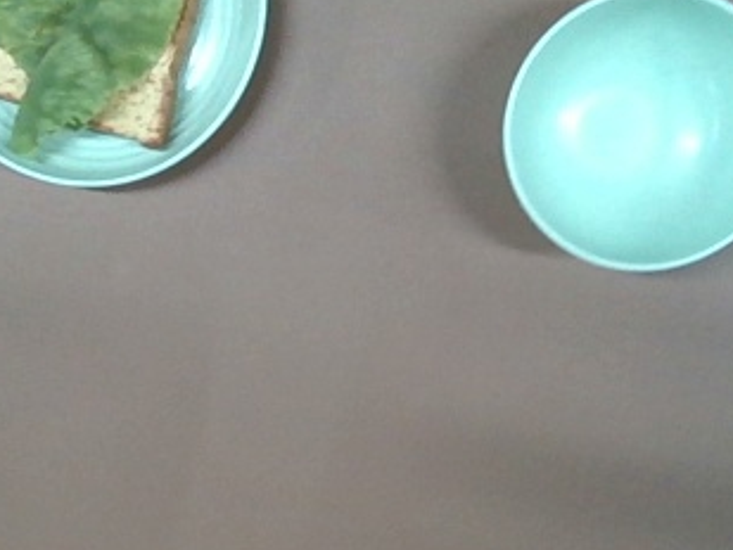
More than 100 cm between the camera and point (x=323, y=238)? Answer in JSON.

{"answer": false}

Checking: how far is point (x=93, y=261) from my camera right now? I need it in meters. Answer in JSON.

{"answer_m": 0.527}

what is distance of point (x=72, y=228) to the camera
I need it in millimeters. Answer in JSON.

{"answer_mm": 526}

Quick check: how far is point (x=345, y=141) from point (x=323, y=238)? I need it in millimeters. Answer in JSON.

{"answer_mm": 55}

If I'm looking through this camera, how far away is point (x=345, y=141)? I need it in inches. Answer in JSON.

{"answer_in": 20.3}

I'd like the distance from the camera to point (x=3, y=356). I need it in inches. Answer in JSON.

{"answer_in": 21.1}

